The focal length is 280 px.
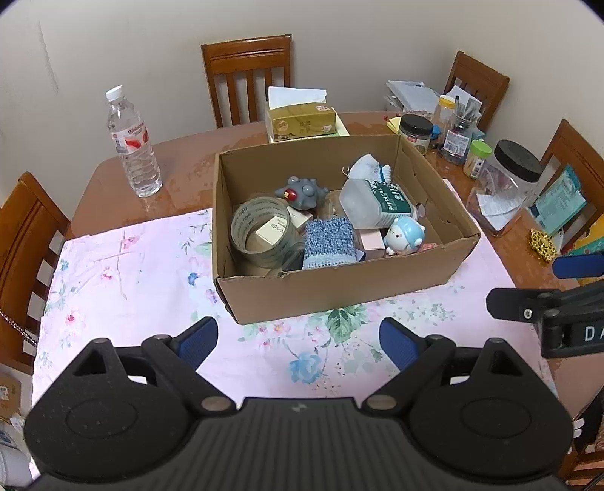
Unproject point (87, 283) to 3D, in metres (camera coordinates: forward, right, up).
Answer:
(0.351, -0.334, -0.048)

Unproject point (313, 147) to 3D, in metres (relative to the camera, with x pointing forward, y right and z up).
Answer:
(0.389, 0.022, 0.154)

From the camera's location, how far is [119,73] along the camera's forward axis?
865 millimetres

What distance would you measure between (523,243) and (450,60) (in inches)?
51.23

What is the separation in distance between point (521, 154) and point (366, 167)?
26.9cm

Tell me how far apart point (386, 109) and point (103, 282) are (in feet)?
4.62

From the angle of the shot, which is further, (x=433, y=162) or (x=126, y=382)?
(x=433, y=162)

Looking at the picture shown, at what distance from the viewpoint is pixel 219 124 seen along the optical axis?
1161mm

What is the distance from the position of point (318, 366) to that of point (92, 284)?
0.35 m

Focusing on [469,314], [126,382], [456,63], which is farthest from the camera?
[456,63]

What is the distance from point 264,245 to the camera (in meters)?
0.39

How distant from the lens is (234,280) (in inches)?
9.51

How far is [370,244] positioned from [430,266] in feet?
0.28

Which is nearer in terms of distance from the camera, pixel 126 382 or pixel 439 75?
pixel 126 382

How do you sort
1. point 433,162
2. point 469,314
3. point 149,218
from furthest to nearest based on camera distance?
1. point 433,162
2. point 149,218
3. point 469,314

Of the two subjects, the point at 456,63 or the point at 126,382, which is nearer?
the point at 126,382

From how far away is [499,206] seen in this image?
1.224 ft

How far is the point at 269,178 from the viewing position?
0.42 metres

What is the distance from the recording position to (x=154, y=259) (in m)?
0.38

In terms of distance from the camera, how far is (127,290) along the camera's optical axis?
1.140ft

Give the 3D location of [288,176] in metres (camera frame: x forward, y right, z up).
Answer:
(0.423, -0.014, 0.118)

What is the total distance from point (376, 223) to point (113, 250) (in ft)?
1.32

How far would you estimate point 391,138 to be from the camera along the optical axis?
395 millimetres
